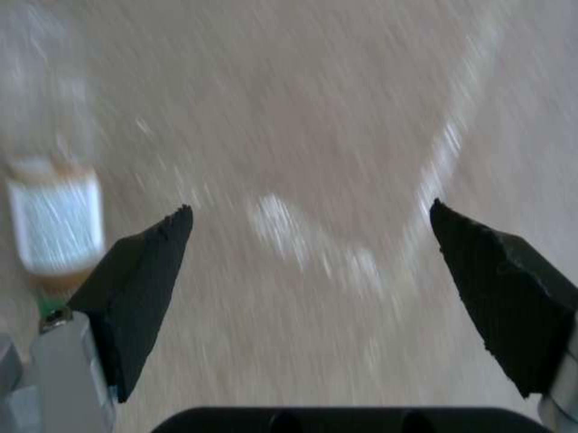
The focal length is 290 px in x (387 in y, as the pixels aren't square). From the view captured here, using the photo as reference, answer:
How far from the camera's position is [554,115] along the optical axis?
0.510 meters

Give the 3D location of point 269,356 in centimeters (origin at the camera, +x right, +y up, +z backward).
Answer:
(-2.5, -12.8, -36.2)

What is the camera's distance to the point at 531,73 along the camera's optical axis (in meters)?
0.460

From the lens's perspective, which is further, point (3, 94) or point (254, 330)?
point (254, 330)

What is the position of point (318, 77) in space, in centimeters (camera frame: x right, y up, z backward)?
(3.1, 11.3, -31.3)

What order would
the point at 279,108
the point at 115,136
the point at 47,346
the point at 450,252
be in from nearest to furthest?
1. the point at 47,346
2. the point at 450,252
3. the point at 115,136
4. the point at 279,108

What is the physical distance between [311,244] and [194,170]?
0.490 feet

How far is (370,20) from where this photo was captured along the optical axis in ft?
1.065

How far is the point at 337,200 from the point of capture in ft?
1.167

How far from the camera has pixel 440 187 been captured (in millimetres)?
427

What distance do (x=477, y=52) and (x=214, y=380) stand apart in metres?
0.471

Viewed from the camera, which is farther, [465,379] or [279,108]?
[465,379]

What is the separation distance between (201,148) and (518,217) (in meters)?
0.559

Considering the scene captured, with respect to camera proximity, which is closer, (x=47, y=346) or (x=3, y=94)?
(x=47, y=346)

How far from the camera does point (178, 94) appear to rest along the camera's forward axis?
26.1 cm

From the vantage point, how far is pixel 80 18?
0.222m

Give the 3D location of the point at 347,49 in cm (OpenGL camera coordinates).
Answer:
(6.2, 13.9, -32.0)

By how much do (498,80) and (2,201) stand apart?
1.929 ft

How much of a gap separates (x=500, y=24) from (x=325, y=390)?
17.96 inches

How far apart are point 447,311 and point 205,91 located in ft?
1.518

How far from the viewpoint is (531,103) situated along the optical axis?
476mm

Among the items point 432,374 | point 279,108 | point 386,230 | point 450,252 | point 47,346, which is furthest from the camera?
point 432,374

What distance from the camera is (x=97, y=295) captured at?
0.073 m
